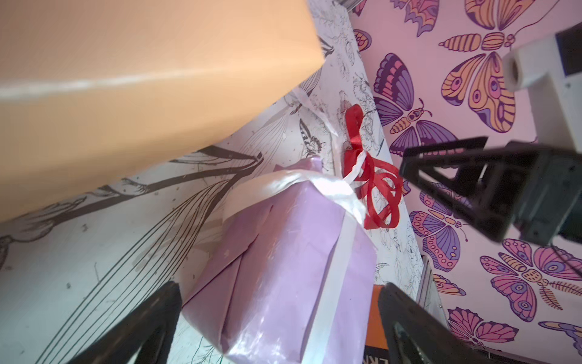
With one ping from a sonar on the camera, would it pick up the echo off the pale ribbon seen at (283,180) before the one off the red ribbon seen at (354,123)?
yes
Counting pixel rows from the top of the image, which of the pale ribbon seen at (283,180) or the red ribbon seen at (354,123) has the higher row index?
the pale ribbon
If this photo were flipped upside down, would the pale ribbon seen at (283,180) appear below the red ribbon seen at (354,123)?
no
